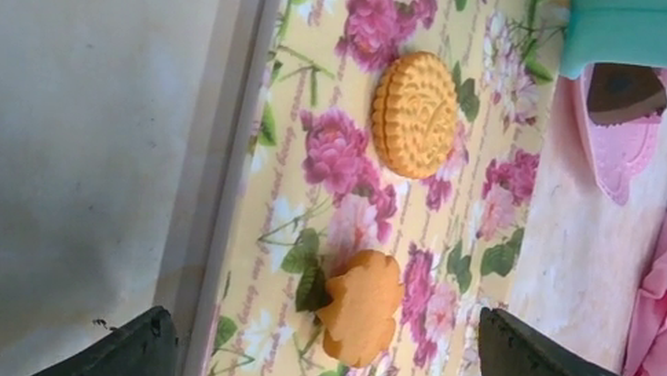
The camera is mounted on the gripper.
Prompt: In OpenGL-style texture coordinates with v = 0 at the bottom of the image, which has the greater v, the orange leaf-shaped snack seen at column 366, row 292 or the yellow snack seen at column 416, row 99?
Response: The yellow snack.

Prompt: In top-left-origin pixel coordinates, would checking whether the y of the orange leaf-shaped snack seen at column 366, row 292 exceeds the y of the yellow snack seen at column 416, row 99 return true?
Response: Yes.

